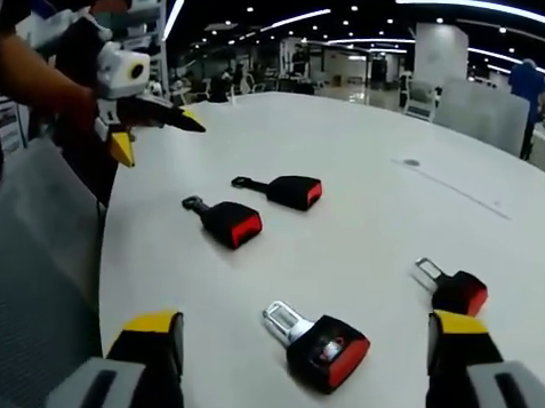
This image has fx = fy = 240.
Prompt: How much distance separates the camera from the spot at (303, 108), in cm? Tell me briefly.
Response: The distance between the lens and the spot at (303, 108) is 107.2 centimeters.

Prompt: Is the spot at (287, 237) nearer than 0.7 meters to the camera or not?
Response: Yes

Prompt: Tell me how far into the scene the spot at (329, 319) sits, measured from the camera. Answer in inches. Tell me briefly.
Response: Seen from the camera, the spot at (329, 319) lies at a depth of 6.3 inches.

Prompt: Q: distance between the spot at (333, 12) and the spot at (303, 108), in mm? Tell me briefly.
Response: The distance of the spot at (333, 12) from the spot at (303, 108) is about 5653 millimeters.

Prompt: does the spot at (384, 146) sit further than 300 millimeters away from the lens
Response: Yes

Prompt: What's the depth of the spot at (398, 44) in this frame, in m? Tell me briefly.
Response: Along the camera's viewing axis, the spot at (398, 44) is 4.433 meters out.

